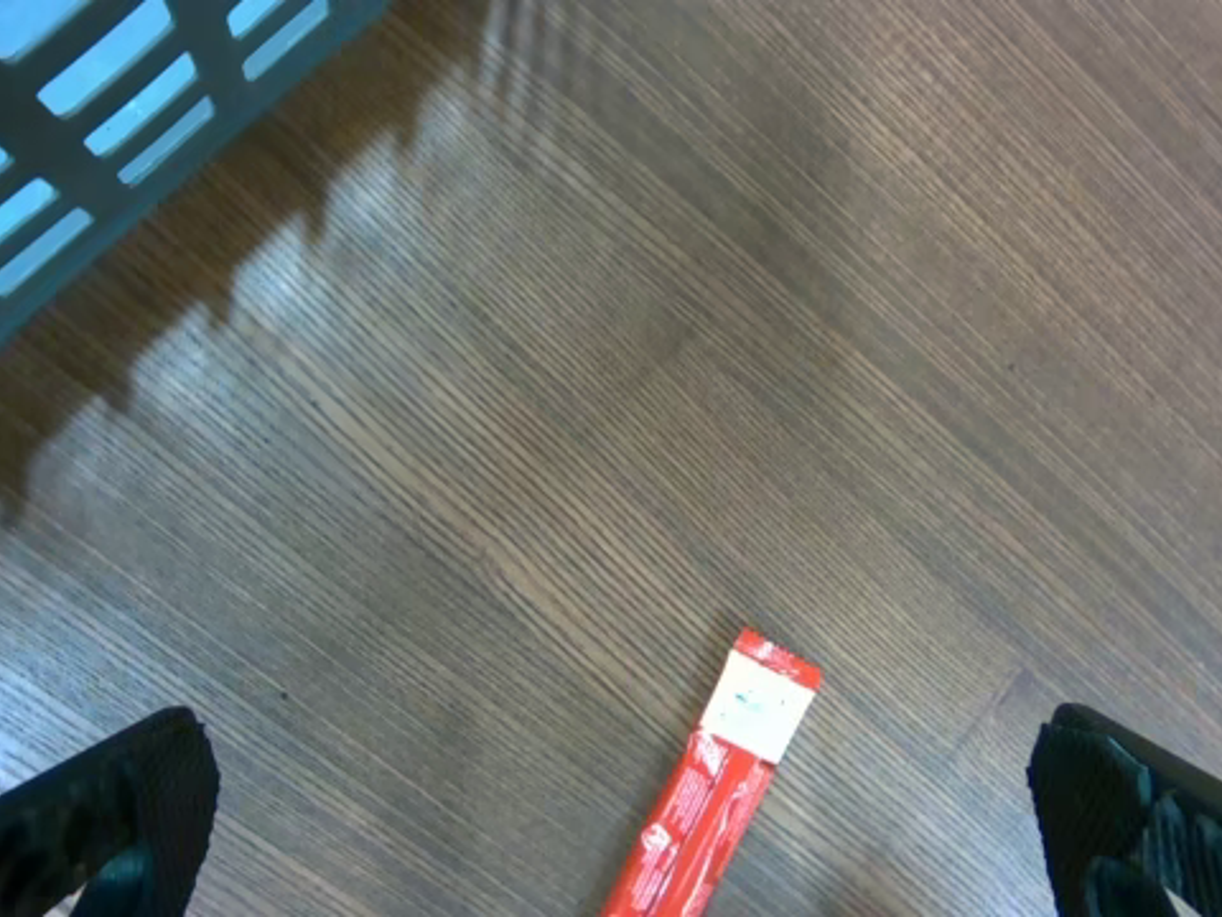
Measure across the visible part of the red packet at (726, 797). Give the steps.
True size ≈ 2.8 cm
Endpoints: (676, 772), (754, 811)
Apparent size = √((754 - 676)² + (811 - 772)²) = 87 px
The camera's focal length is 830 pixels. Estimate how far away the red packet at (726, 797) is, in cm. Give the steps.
Depth = focal length · true size / apparent size = 830 · 2.8 / 87 = 26.7 cm
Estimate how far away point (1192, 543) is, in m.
0.30
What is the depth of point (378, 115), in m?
0.24
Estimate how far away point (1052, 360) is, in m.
0.29
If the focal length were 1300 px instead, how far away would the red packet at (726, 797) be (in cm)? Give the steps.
Depth = focal length · true size / apparent size = 1300 · 2.8 / 87 = 41.8 cm
